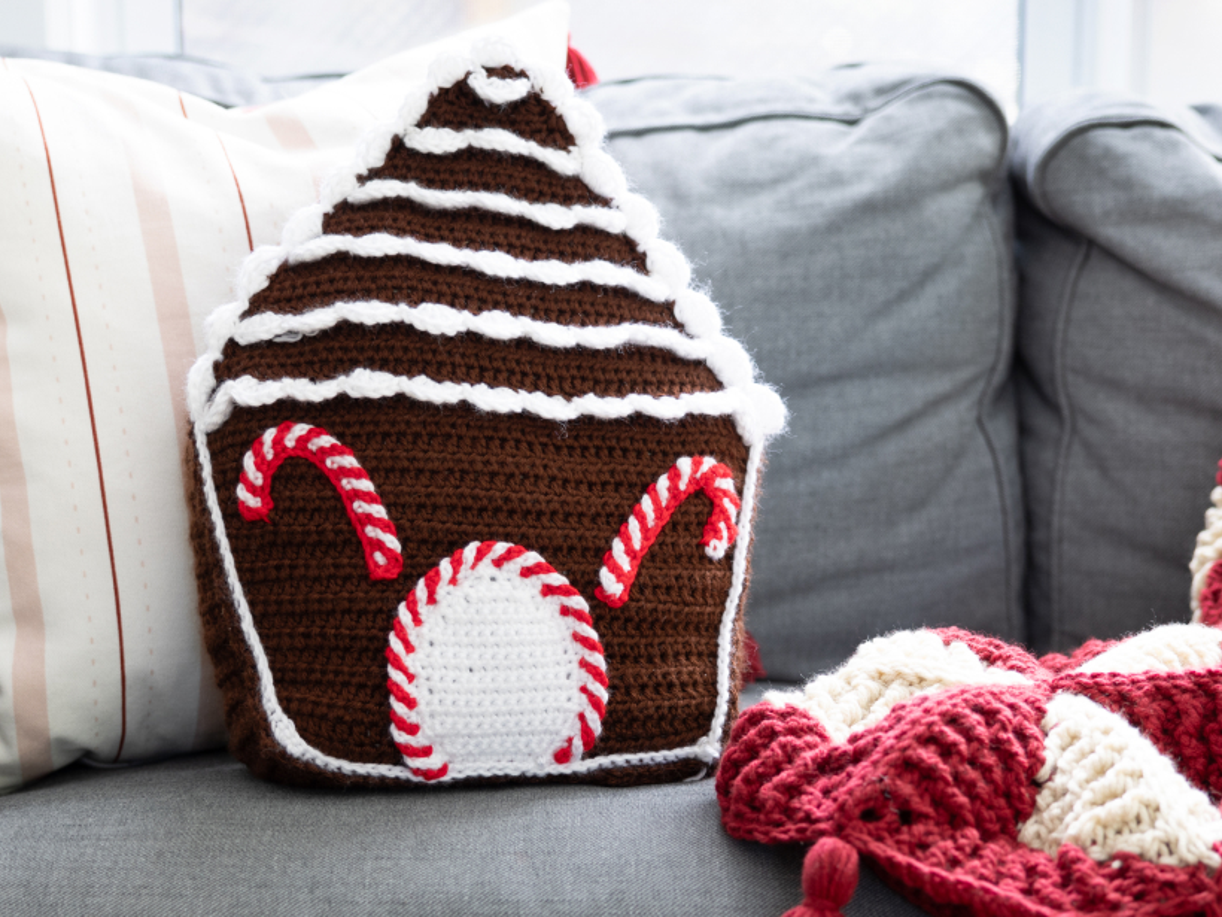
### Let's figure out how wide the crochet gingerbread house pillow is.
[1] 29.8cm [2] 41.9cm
1

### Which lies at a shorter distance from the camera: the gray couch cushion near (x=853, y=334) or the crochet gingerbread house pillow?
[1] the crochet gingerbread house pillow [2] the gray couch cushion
1

